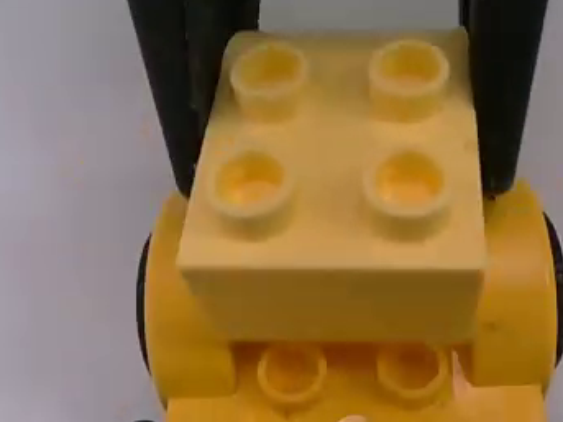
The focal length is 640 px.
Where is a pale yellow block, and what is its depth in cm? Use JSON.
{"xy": [335, 301], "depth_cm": 7.1}
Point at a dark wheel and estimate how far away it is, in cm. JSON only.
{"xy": [560, 291], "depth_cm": 9.1}
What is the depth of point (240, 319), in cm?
7.5
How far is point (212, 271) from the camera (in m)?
0.067
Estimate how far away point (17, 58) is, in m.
0.159
